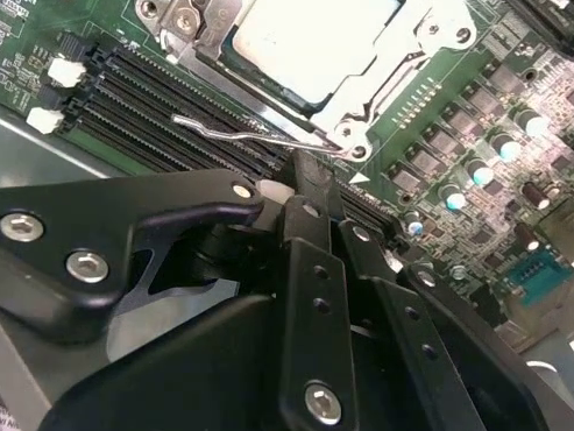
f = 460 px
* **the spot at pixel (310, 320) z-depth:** 7.8 centimetres
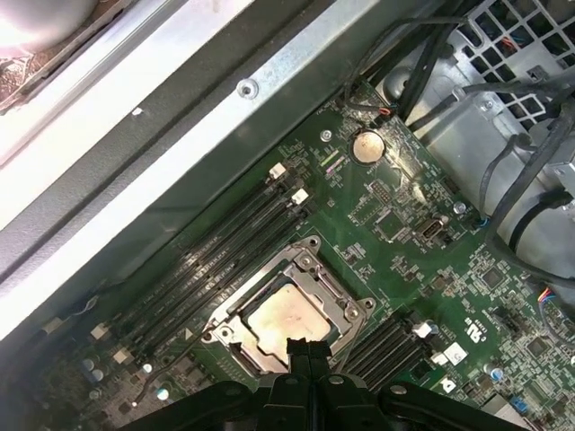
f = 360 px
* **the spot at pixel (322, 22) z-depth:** 8.4 centimetres
